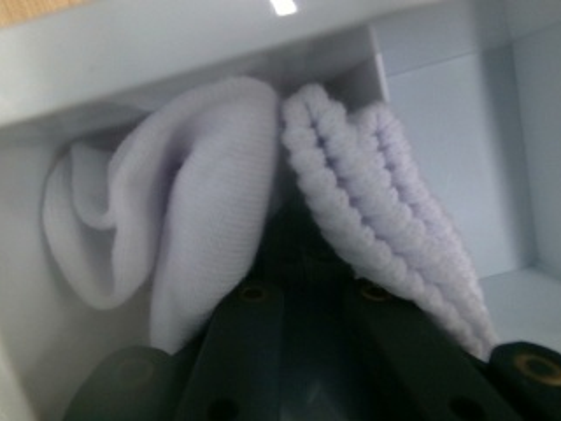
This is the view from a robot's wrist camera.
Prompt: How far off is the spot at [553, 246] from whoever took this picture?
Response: Around 12.4 cm.

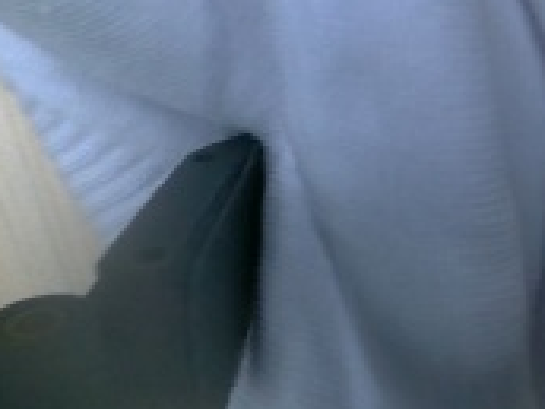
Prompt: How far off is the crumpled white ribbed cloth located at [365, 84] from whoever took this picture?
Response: Around 8.5 cm.

